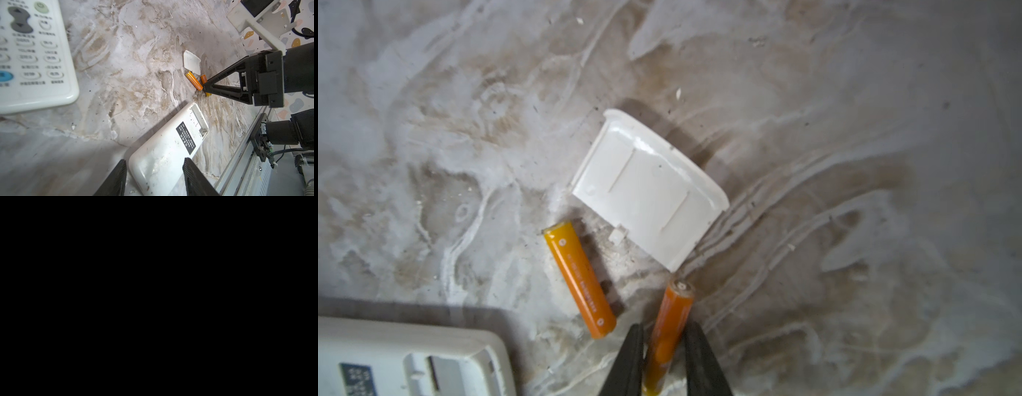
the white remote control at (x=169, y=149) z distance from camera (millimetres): 126
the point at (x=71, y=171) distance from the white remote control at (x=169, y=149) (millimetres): 92
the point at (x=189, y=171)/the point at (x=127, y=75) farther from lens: point at (x=127, y=75)
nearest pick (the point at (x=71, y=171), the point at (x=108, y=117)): point at (x=71, y=171)
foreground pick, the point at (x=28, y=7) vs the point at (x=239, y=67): point at (x=28, y=7)
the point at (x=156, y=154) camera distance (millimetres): 115
